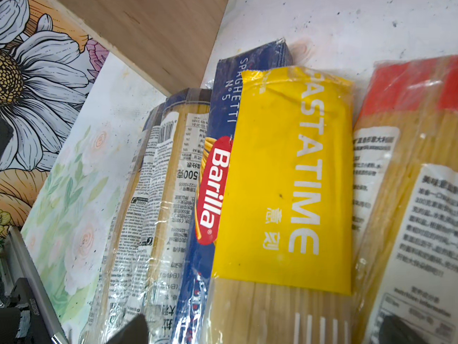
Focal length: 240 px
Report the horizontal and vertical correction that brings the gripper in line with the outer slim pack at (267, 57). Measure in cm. right 0.6 and up 9.4
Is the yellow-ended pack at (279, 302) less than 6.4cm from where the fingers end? Yes.
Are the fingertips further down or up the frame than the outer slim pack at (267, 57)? Down.
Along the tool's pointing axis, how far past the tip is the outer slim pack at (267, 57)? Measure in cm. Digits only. 18.0
